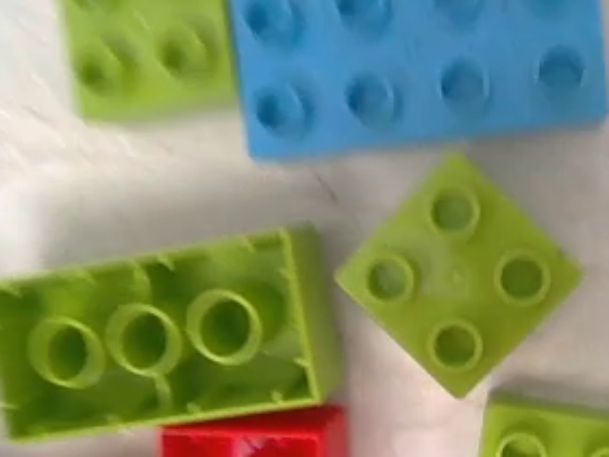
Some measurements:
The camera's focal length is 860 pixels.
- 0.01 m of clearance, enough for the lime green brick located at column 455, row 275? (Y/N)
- N
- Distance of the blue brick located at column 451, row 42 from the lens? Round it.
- About 14 cm
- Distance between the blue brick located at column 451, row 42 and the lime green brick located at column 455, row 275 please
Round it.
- About 4 cm
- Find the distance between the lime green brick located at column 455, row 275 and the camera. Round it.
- About 15 cm
